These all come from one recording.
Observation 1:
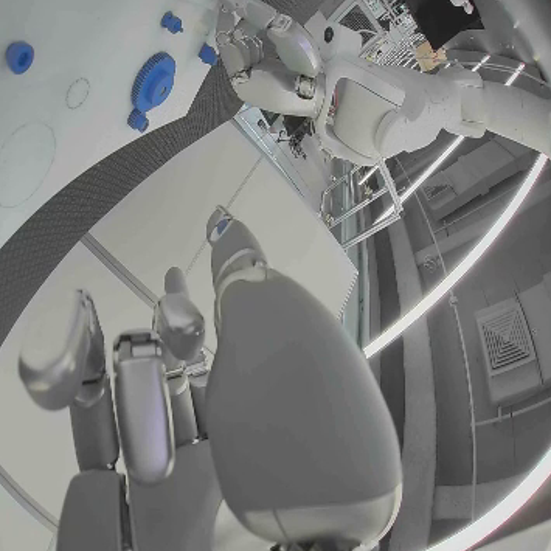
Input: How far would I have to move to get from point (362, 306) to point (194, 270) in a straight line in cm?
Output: roughly 238.5 centimeters
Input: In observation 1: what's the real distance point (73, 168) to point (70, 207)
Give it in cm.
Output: roughly 6.7 centimeters
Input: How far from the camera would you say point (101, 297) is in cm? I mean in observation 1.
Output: roughly 67.3 centimeters
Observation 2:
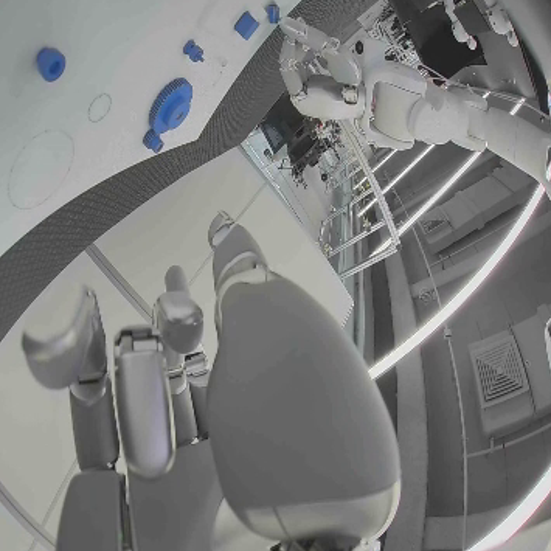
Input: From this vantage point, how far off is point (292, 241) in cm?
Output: roughly 142.1 centimeters
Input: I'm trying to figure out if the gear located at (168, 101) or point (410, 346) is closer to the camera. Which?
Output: the gear located at (168, 101)
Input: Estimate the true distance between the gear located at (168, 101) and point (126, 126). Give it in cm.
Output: roughly 5.3 centimeters
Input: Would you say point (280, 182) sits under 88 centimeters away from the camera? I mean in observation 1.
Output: no
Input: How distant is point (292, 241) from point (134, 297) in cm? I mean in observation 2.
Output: roughly 100.2 centimeters
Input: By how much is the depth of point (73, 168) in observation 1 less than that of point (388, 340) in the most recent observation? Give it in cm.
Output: 251.6 centimeters
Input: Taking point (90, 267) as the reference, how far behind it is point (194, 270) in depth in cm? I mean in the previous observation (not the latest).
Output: roughly 38.8 centimeters
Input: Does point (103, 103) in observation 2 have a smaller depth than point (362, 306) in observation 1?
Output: yes
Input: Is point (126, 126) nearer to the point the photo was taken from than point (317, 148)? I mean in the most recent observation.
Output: yes
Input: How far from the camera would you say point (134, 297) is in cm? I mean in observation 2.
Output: roughly 77.8 centimeters
